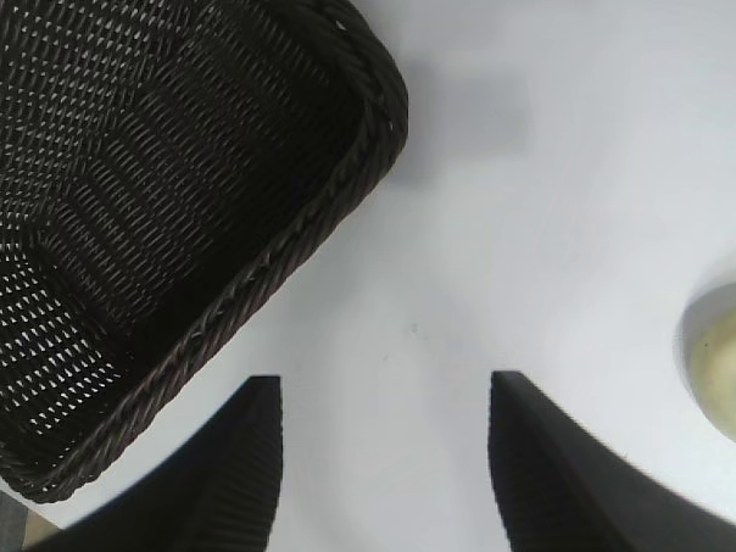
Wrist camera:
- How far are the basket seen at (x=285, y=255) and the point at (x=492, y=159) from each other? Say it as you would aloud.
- Eleven centimetres.
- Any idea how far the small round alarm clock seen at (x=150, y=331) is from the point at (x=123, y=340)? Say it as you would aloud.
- Small round alarm clock not visible.
